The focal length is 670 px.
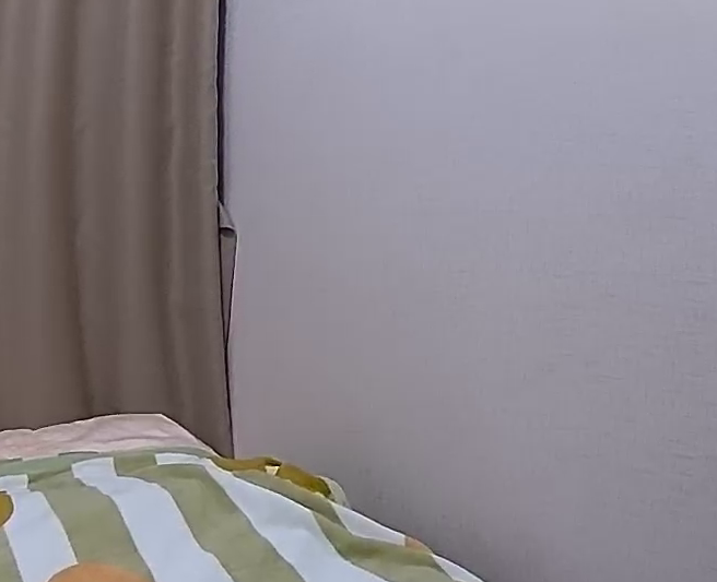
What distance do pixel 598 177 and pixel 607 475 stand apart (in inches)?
11.83

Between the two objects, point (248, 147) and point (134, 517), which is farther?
point (248, 147)

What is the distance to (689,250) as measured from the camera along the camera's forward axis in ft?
1.86

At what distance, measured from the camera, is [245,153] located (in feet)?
3.92

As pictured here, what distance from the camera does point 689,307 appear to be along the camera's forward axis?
567 millimetres

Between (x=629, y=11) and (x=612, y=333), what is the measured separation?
33.0cm

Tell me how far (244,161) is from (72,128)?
12.69 inches

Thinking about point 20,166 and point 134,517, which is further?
point 20,166

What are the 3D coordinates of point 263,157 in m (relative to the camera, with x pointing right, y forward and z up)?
(-0.160, 1.144, 0.234)

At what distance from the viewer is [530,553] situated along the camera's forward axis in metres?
0.70

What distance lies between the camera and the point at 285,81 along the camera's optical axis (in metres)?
1.09

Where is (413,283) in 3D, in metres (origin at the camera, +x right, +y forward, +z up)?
(0.071, 0.861, 0.010)

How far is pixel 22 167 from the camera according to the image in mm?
1062

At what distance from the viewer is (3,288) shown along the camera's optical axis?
1.03 meters

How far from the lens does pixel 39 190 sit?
3.482ft

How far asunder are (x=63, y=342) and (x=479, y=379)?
0.70m

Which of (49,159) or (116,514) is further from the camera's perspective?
(49,159)

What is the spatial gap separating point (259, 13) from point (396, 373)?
0.72 metres

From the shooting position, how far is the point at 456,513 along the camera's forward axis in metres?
0.79

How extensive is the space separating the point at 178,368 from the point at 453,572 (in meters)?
0.69

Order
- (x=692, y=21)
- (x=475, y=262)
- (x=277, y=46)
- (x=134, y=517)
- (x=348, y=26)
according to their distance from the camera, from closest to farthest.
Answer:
(x=692, y=21) → (x=134, y=517) → (x=475, y=262) → (x=348, y=26) → (x=277, y=46)

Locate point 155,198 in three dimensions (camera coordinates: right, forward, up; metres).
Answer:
(-0.357, 1.157, 0.174)

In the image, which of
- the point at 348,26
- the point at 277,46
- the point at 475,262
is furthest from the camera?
the point at 277,46
